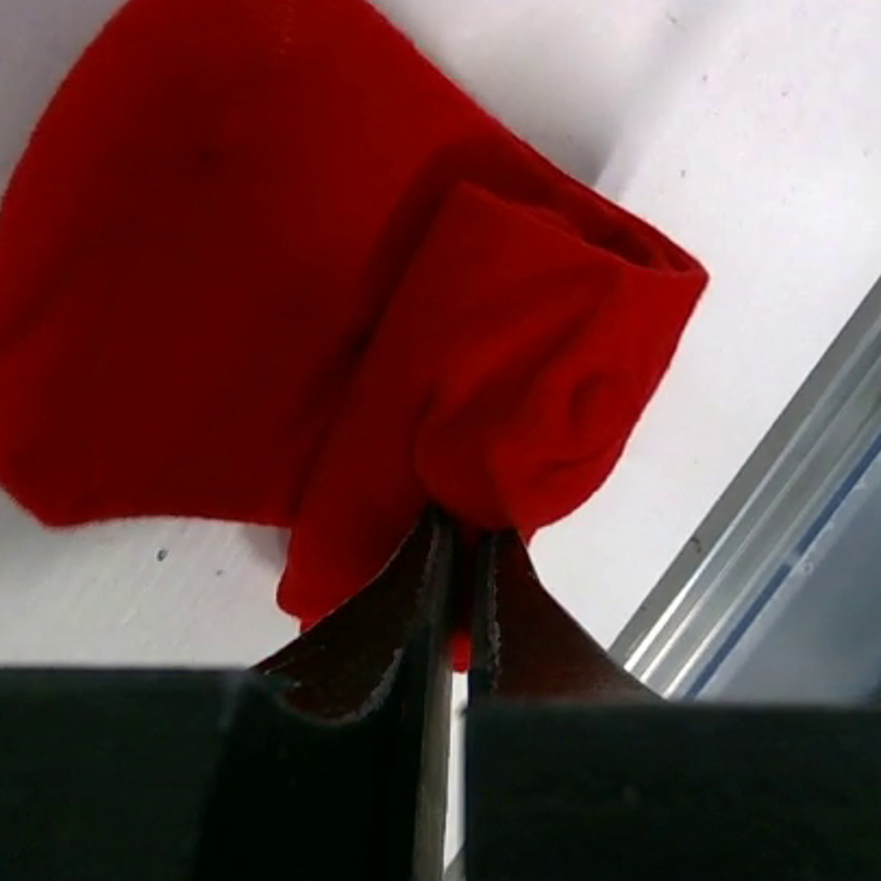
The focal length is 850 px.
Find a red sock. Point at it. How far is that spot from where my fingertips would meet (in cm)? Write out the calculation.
Where the fingertips would meet: pixel (474, 529), depth: about 14.9 cm
Red sock: pixel (296, 296), depth: about 12.4 cm
Forward = object depth - fingertip depth = 12.4 - 14.9 = -2.5 cm
Right of the fingertips: about -2.5 cm
Down from the fingertips: about -3.7 cm
Straight-line distance = sqrt(forward^2 + right^2 + down^2) = sqrt((-2.5)^2 + (-2.5)^2 + (-3.7)^2) = 5.1 cm
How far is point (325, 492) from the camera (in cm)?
13.9
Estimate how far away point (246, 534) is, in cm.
15.5
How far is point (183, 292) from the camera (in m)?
0.11
